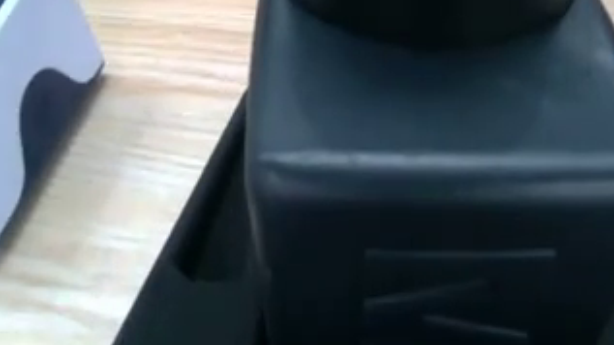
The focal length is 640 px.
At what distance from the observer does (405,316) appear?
6.6cm

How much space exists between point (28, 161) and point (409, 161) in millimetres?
217

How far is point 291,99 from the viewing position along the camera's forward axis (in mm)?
60

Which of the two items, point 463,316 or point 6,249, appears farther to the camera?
point 6,249

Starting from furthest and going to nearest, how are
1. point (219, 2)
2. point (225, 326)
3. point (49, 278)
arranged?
point (219, 2), point (49, 278), point (225, 326)

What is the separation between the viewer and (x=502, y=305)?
0.211 ft

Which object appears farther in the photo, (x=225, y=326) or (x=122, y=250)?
(x=122, y=250)

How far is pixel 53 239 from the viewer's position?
9.66 inches

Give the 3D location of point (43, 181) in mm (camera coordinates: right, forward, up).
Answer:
(-107, 264, -3)

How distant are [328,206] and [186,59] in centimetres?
26.9

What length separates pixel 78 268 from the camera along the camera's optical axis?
23.6 centimetres

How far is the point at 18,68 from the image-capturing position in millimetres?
232

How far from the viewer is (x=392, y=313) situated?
6.6 centimetres

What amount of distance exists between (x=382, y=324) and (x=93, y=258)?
7.52 inches

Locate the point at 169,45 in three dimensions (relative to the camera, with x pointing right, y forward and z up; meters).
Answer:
(-0.070, 0.320, 0.064)

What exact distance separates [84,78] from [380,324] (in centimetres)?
24.1

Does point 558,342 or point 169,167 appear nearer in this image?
point 558,342

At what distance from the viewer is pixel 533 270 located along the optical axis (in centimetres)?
6.1

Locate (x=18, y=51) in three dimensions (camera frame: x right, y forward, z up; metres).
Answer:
(-0.105, 0.232, 0.044)

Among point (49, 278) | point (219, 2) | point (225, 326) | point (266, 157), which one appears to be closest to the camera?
point (266, 157)

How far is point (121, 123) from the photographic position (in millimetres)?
283

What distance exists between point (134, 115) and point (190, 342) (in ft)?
0.739
